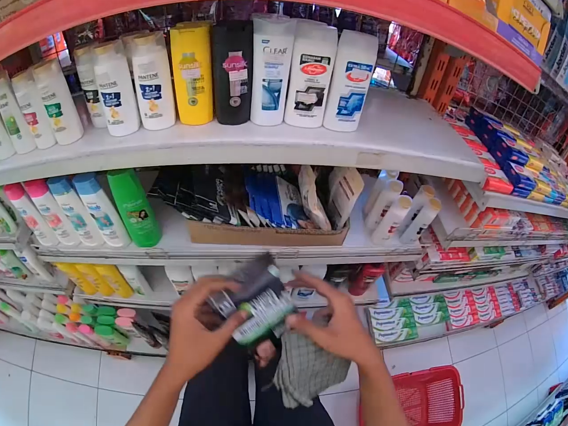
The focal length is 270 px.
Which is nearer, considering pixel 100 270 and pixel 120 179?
pixel 120 179

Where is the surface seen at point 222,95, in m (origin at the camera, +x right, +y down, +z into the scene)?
(-0.069, -0.140, 0.297)

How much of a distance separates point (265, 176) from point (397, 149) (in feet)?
0.848

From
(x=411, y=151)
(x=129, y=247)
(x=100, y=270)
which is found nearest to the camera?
(x=411, y=151)

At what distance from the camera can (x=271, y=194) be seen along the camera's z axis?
1.622 ft

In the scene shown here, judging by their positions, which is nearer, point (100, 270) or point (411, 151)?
point (411, 151)

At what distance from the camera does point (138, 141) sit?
297mm

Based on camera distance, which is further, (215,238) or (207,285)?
(215,238)

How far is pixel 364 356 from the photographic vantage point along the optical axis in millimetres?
311

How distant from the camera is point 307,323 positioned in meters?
0.325

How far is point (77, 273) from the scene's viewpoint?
1.736 feet

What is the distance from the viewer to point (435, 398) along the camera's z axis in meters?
0.813

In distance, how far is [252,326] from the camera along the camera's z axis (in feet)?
1.126

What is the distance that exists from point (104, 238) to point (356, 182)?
1.538 ft

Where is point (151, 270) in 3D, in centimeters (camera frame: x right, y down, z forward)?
(-37.7, 16.0, 70.3)

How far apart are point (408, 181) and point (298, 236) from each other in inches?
16.58

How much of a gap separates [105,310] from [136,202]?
0.541 metres

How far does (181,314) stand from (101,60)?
31.6cm

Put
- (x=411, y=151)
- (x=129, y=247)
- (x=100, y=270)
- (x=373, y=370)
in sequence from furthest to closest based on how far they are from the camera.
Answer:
1. (x=100, y=270)
2. (x=129, y=247)
3. (x=411, y=151)
4. (x=373, y=370)

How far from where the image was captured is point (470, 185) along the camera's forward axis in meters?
0.456

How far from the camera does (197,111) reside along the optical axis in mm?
307

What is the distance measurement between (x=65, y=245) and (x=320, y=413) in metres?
0.647

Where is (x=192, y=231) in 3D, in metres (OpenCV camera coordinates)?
(-0.166, 0.032, 0.480)
